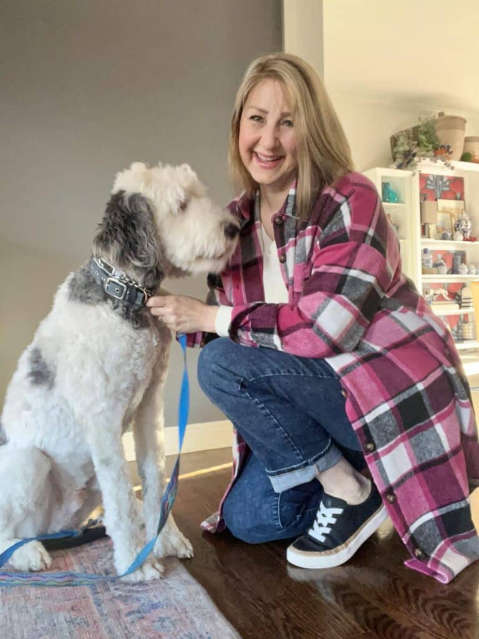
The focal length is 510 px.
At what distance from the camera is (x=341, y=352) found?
1354 millimetres

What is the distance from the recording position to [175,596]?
4.13ft

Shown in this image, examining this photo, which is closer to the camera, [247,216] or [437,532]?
[437,532]

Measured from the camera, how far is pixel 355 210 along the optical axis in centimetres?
140

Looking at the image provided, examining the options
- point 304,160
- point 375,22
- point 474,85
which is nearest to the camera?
point 304,160

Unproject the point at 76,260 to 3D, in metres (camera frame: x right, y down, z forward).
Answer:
(-0.87, -0.31, 2.69)

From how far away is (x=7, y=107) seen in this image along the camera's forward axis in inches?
101

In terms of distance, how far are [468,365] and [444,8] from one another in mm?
3500

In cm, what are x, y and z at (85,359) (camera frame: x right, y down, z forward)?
(-40, 11, 133)

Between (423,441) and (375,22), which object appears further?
(375,22)

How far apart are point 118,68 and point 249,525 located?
95.5 inches

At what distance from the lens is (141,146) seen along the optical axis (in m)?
2.81

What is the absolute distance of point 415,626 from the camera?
109 centimetres

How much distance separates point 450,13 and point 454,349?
457 centimetres

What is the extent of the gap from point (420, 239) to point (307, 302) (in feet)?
18.4

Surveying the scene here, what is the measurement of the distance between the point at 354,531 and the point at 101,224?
3.69 feet

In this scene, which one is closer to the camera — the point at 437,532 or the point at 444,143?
the point at 437,532

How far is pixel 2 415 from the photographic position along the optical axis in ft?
5.02

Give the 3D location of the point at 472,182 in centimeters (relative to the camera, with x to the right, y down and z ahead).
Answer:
(328, -193, 714)

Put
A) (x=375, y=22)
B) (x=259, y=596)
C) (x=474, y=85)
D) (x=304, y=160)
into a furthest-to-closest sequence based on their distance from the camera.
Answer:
(x=474, y=85)
(x=375, y=22)
(x=304, y=160)
(x=259, y=596)

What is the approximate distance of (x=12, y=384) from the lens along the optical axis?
1517mm

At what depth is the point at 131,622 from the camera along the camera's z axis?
45.5 inches

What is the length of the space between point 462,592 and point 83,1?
10.1 feet
